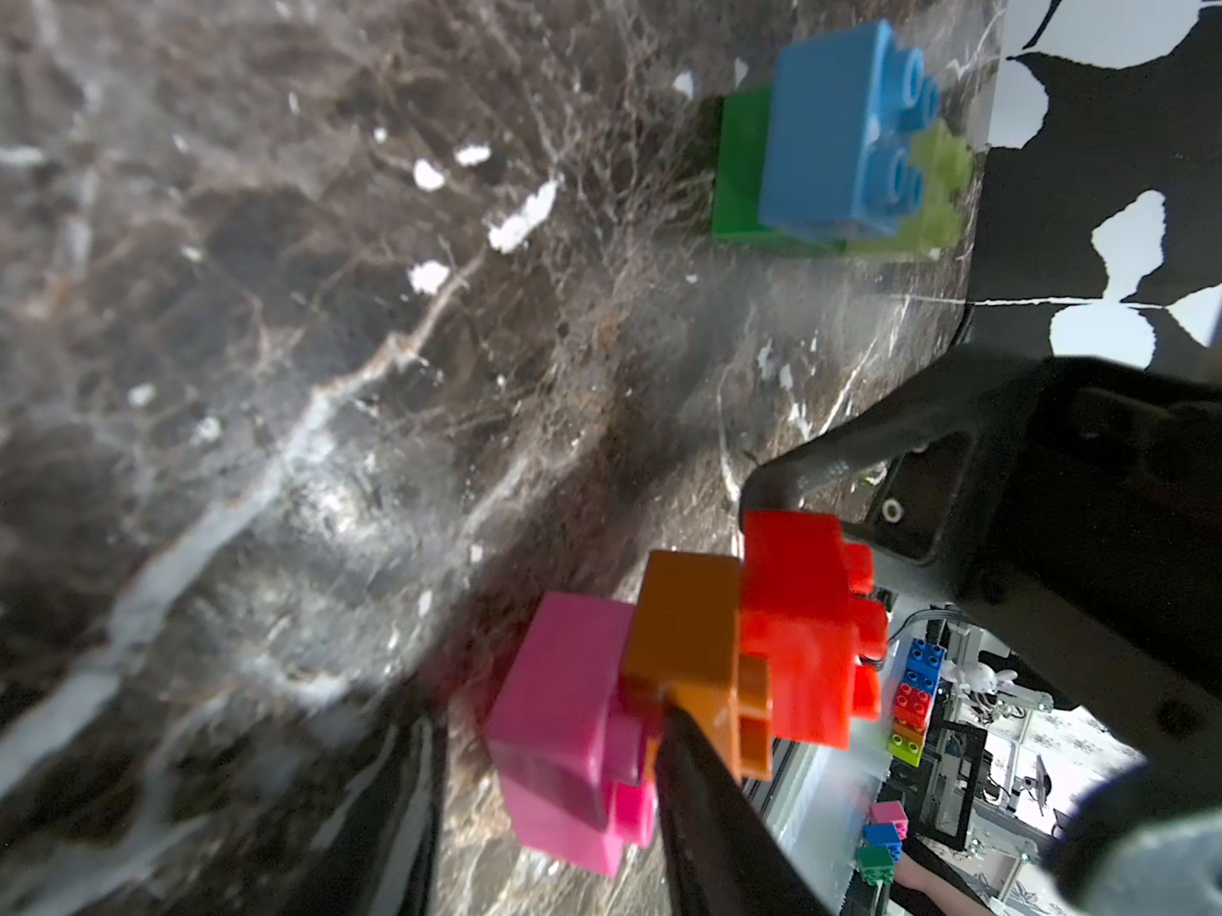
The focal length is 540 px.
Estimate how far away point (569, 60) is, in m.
0.094
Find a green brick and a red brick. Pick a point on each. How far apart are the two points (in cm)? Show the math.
Green brick: pixel (737, 170), depth ≈ 13.3 cm
Red brick: pixel (795, 627), depth ≈ 9.5 cm
Difference across the image ≈ 9.3 cm
Depth difference = 13.3 - 9.5 = 3.8 cm
Straight-line distance = √(difference across the image² + depth difference²) = √(9.3² + 3.8²) = 10.0 cm
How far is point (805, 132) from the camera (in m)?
0.106
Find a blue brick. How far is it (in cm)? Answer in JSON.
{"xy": [826, 129], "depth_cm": 10.3}
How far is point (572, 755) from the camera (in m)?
0.087
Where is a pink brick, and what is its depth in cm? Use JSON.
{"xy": [563, 712], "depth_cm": 9.2}
